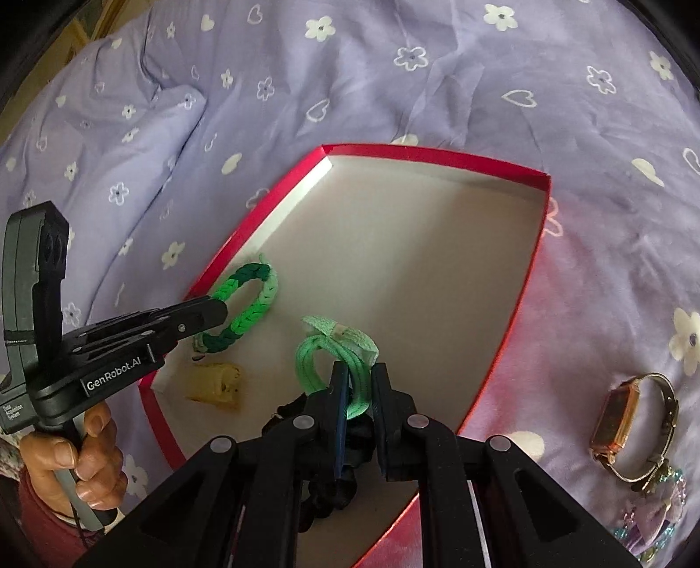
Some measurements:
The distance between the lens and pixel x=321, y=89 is 294 mm.
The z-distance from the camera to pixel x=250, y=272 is 187 mm.
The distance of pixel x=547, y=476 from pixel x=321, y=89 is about 413 mm.
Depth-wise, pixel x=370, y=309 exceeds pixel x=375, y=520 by 69 mm.
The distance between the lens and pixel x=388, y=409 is 82 mm.
